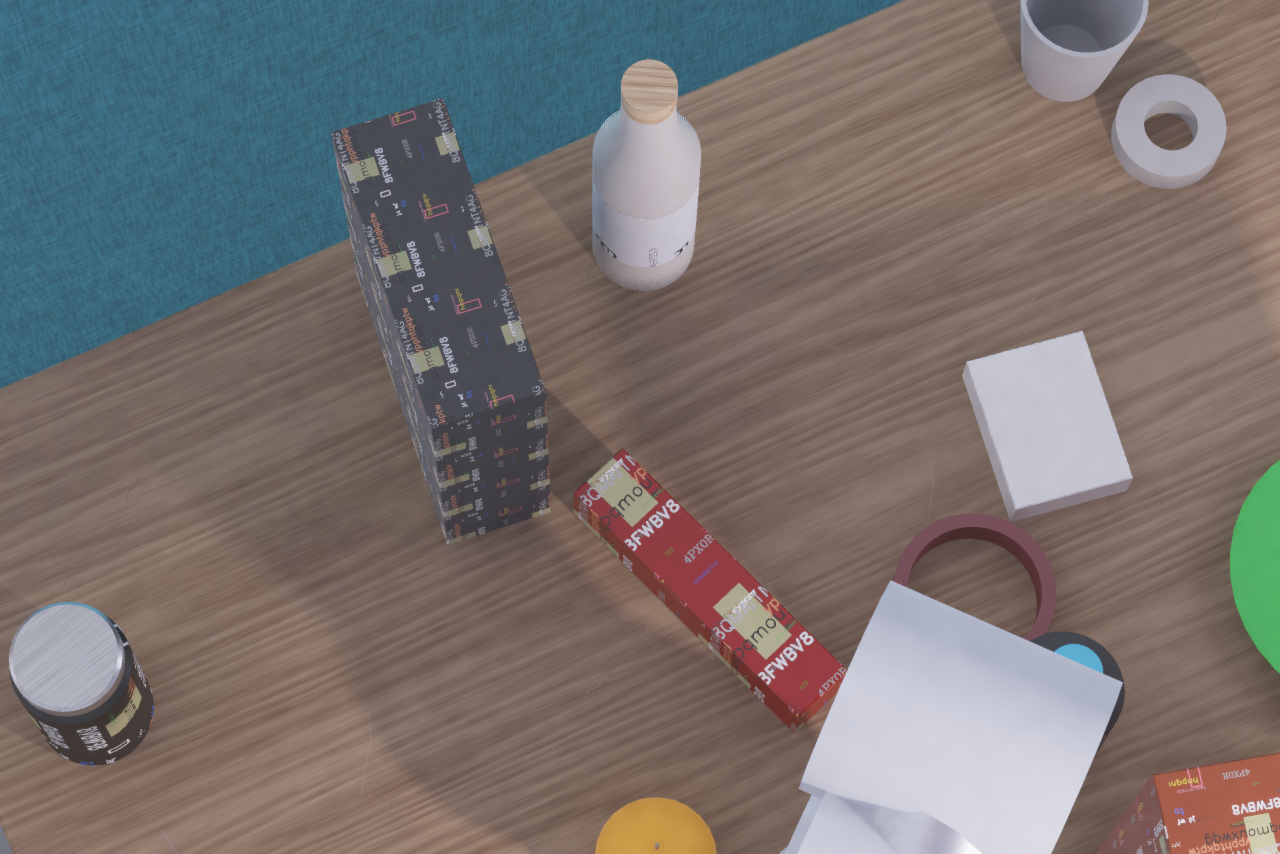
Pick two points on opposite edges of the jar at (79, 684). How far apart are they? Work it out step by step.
Real size ≈ 6.3 cm
Edges: (31, 716), (131, 650)
Size in the image = sqrt((131 - 31)^2 + (716 - 650)^2) = 120 px
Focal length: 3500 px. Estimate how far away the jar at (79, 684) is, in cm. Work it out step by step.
Depth = focal length * real size / size in the image = 3500 * 6.3 / 120 = 183.8 cm
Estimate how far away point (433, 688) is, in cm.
197.6
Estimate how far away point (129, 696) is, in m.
1.881
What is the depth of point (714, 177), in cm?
207.4
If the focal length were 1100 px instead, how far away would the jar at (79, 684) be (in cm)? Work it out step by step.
Depth = focal length * real size / size in the image = 1100 * 6.3 / 120 = 57.8 cm
